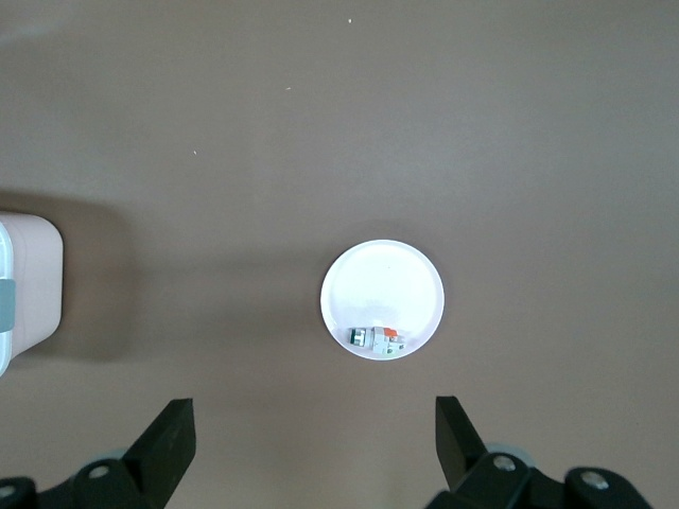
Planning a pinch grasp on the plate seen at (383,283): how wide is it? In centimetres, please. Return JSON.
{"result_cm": 18.6}

